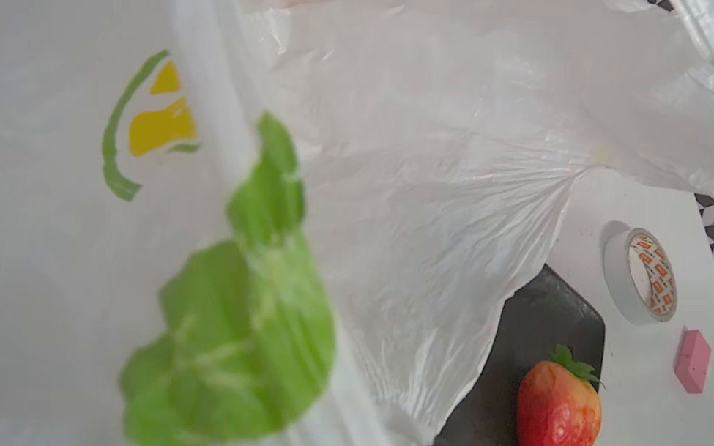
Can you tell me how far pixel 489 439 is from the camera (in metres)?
0.34

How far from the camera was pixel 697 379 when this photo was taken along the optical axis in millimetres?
505

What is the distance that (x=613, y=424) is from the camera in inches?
16.66

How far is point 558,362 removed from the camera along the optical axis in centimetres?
36.5

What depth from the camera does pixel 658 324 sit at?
0.52 meters

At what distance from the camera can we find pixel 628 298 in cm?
47.2
